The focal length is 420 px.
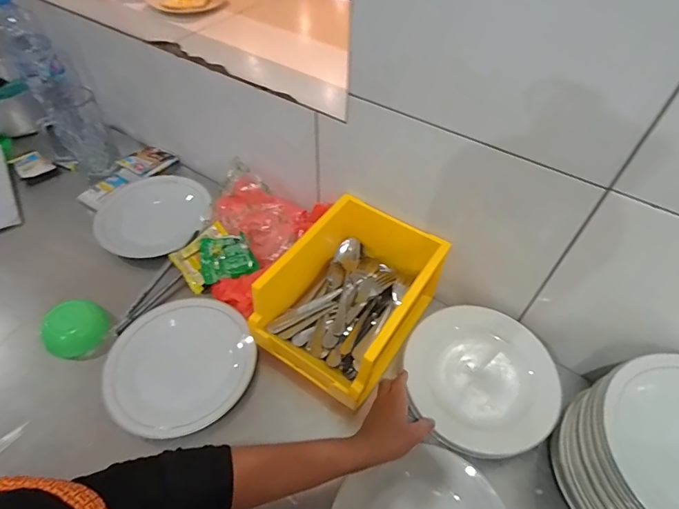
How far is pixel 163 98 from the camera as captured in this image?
105.3 cm

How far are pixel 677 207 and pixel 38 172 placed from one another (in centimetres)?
120.3

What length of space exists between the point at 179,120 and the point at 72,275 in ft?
1.515

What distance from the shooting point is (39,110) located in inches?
38.57

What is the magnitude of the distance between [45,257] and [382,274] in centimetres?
73.0

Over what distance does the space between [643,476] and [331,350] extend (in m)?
0.406

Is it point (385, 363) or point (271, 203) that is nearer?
point (385, 363)

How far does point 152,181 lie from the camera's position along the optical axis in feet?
2.945

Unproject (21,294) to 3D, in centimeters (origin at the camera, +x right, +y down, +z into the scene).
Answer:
(-67.9, 8.6, 88.5)

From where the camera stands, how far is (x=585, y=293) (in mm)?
571

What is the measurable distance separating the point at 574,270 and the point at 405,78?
13.24 inches

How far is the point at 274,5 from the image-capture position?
1208 millimetres

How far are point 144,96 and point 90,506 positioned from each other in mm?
1009

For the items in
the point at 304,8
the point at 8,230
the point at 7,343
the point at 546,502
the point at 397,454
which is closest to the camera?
the point at 397,454

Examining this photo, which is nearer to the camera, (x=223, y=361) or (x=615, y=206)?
(x=615, y=206)

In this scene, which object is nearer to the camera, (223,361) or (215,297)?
(223,361)

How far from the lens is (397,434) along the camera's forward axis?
468mm

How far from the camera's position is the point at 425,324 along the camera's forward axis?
0.664 m

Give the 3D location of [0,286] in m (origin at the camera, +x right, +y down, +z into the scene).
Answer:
(-0.713, 0.067, 0.873)

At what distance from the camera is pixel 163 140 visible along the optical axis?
3.588 feet

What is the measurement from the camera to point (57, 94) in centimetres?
93.2

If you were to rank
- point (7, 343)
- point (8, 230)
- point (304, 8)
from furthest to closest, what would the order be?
point (304, 8), point (8, 230), point (7, 343)

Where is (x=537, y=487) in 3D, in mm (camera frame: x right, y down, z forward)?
(270, 319, 567)
